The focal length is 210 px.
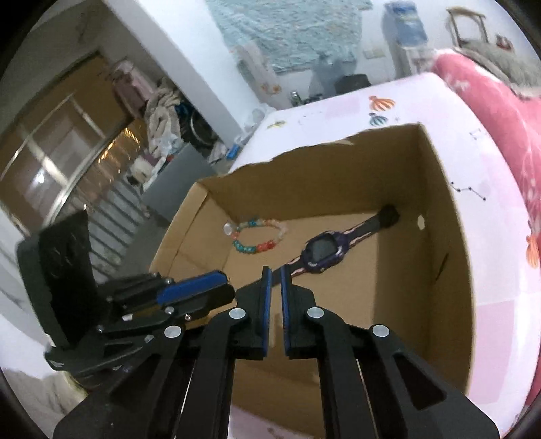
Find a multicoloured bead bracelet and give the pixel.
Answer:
[256, 235]

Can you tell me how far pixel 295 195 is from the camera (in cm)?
21.4

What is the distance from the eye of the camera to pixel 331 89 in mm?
1294

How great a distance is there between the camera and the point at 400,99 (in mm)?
279

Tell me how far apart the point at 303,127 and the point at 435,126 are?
0.858 feet

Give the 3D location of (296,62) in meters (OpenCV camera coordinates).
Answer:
(0.150, -1.184, 1.207)

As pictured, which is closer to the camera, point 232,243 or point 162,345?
point 162,345

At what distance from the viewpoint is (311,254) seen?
19.9cm

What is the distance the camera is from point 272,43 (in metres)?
1.105

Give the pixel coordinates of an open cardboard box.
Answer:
[449, 236]

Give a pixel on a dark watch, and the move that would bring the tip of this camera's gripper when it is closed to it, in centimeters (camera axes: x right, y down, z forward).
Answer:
[324, 252], offset (4.4, -0.7, 5.9)

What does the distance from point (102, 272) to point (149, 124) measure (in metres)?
1.428

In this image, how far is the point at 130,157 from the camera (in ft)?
5.018

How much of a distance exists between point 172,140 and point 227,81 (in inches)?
23.13

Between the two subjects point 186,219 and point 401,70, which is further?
point 401,70

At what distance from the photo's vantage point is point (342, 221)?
0.211 m

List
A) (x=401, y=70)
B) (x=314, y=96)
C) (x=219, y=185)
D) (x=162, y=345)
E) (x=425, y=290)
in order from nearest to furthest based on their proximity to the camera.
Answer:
1. (x=162, y=345)
2. (x=425, y=290)
3. (x=219, y=185)
4. (x=401, y=70)
5. (x=314, y=96)

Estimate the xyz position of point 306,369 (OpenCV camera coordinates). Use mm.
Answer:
(26, 128, 143)

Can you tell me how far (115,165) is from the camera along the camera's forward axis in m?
1.447

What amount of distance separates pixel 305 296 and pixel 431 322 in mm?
117

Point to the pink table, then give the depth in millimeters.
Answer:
[341,105], 375 millimeters
